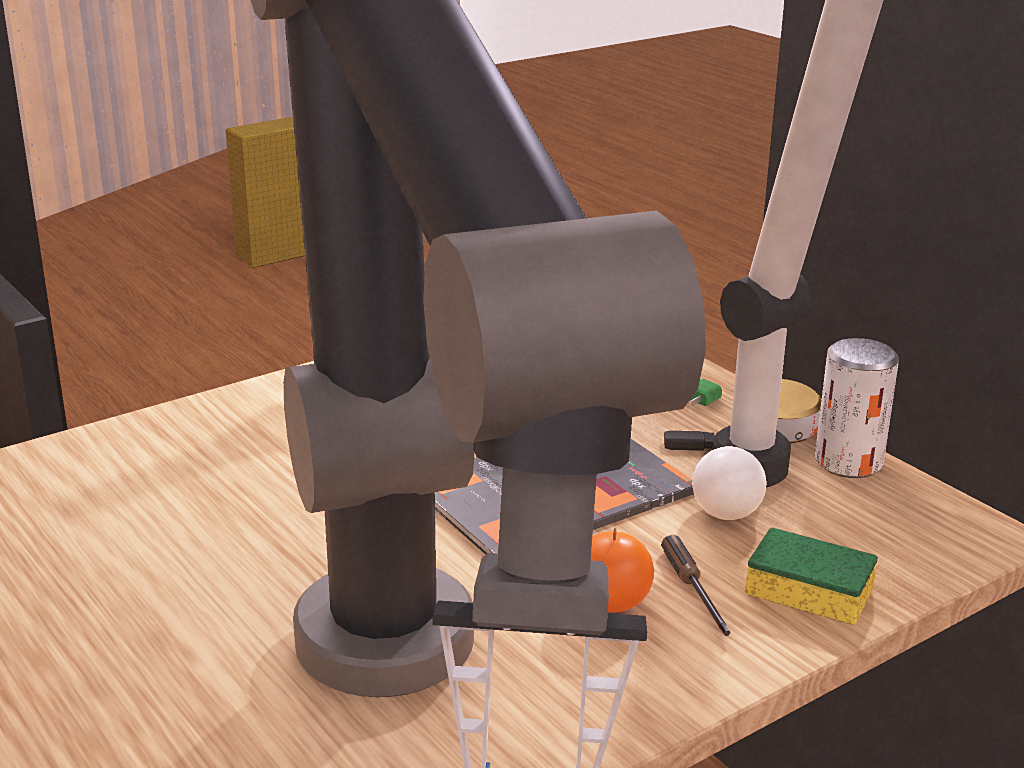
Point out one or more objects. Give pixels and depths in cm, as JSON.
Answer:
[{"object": "screwdriver", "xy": [690, 574], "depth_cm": 117.9}, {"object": "sponge", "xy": [811, 575], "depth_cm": 114.2}]

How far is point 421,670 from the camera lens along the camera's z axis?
1046 mm

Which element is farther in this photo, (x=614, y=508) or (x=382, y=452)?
(x=614, y=508)

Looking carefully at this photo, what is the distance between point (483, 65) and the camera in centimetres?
79.3

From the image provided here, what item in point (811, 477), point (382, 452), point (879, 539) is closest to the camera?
point (382, 452)

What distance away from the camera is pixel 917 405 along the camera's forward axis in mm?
1805

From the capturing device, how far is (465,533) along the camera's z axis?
4.111ft

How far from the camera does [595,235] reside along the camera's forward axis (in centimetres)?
70.1

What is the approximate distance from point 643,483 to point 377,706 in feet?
1.261

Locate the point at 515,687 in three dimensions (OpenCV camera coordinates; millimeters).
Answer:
(3, 231, 1064)

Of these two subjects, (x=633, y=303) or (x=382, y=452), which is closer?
(x=633, y=303)

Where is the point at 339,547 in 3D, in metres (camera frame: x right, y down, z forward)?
(-0.128, 0.121, 1.036)

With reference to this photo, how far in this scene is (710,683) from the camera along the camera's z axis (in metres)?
1.070

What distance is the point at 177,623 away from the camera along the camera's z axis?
1132 millimetres

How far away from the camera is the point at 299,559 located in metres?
1.216

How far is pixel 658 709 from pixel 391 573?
0.224 meters

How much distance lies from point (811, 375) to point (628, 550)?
896 mm

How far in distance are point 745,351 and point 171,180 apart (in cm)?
410.5
